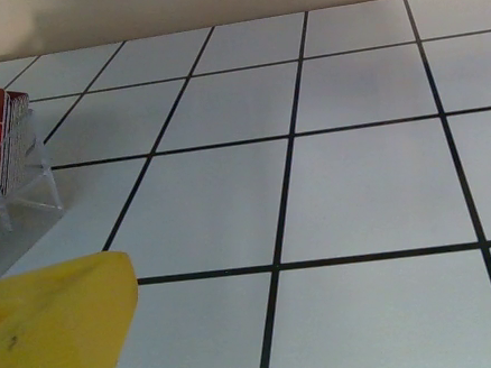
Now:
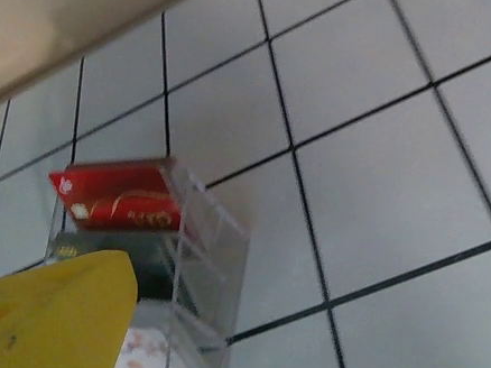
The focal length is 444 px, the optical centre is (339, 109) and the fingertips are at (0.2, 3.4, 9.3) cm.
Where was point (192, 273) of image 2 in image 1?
out of view
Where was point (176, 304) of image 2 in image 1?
out of view
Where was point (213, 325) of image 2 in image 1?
out of view
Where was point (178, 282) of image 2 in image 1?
out of view
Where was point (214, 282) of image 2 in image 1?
out of view
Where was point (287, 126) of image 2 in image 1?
[159, 138]
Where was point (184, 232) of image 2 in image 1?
out of view
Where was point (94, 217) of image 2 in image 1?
out of view
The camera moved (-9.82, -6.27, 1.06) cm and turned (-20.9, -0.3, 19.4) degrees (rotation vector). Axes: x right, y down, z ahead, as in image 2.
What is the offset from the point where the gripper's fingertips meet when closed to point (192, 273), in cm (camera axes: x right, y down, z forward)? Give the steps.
Match in image 1: out of view, so can't triangulate
Estimated depth ≈ 23.5 cm
Right of the camera = (x − centre x) × depth ÷ focal length = (192 − 339) × 23.5 ÷ 444 = -7.8 cm
Down from the camera = (y − centre y) × depth ÷ focal length = (273 − 109) × 23.5 ÷ 444 = 8.7 cm
Offset = (right, down, depth) − fingertips = (-7.8, 8.7, 23.5) − (0.2, 3.4, 9.3) = (-8.0, 5.3, 14.2) cm
Between the fingers? no
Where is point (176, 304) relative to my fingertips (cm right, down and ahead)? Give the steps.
Match in image 1: out of view, so can't triangulate
Estimated depth ≈ 22.0 cm
Right of the camera = (x − centre x) × depth ÷ focal length = (176 − 339) × 22.0 ÷ 444 = -8.1 cm
Down from the camera = (y − centre y) × depth ÷ focal length = (304 − 109) × 22.0 ÷ 444 = 9.7 cm
Offset = (right, down, depth) − fingertips = (-8.1, 9.7, 22.0) − (0.2, 3.4, 9.3) = (-8.3, 6.3, 12.7) cm
Between the fingers? no
